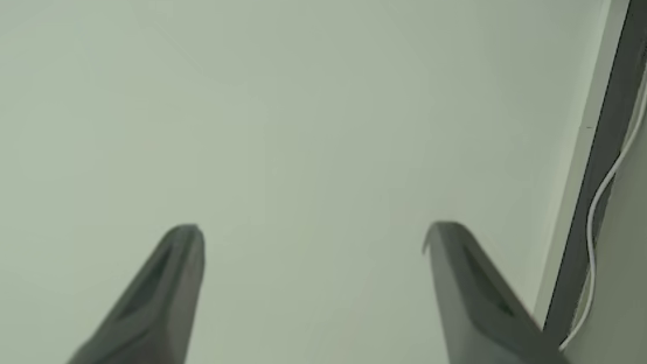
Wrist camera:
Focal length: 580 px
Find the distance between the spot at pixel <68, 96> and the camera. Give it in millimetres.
577 mm.

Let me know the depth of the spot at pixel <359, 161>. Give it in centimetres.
65.7 cm.

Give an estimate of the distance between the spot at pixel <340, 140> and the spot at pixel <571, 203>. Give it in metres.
0.296 m.

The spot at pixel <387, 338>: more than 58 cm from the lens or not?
Yes.

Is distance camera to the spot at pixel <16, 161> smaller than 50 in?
Yes.

